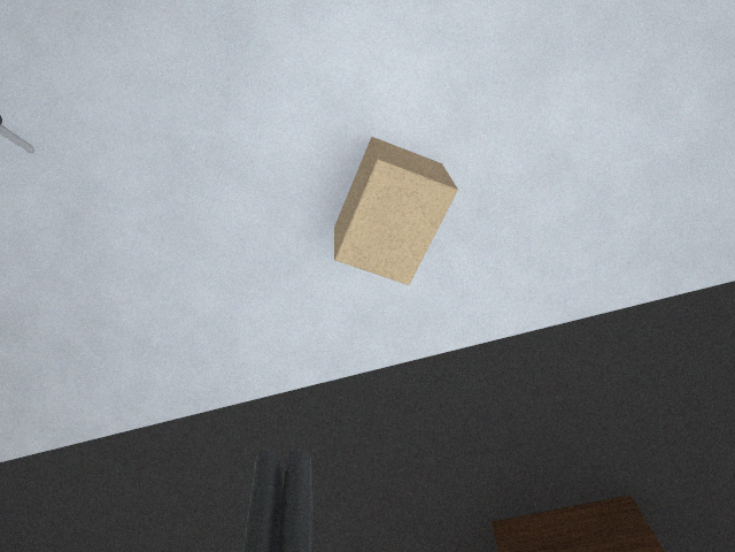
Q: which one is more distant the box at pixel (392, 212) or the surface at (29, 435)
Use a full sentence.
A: Between the box at pixel (392, 212) and the surface at (29, 435), the object deeper in the scene is the surface at (29, 435).
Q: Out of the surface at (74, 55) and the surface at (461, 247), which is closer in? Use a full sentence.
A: When the surface at (74, 55) and the surface at (461, 247) are compared by distance to the camera, the closer is the surface at (74, 55).
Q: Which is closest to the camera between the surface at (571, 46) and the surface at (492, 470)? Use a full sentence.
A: In the depth comparison of the surface at (571, 46) and the surface at (492, 470), the closer one is the surface at (571, 46).
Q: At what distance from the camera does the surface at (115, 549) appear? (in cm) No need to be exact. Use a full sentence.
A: The z-distance from the camera to the surface at (115, 549) is 197 centimeters.
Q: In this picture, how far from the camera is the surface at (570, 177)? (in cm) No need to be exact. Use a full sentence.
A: The surface at (570, 177) has a depth from the camera of 47 centimeters.
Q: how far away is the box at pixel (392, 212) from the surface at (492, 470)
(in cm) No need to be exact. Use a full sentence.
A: The actual distance between the surface at (492, 470) and the box at pixel (392, 212) is close to 167 centimeters.
